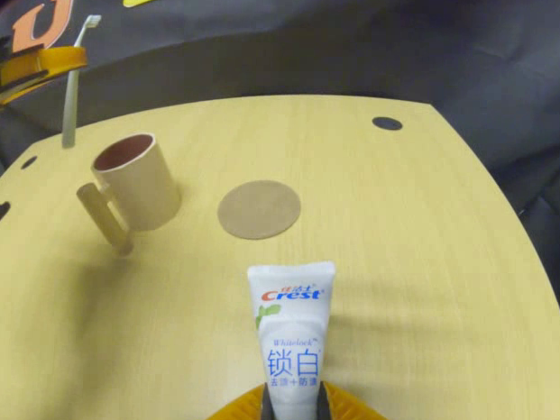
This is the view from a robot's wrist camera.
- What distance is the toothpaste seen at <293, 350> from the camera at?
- Around 122 mm.
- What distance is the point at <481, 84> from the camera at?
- Around 460 mm.
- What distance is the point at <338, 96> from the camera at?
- Around 600 mm.
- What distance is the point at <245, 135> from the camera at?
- Around 485 mm.
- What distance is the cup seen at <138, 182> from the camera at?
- Around 289 mm.
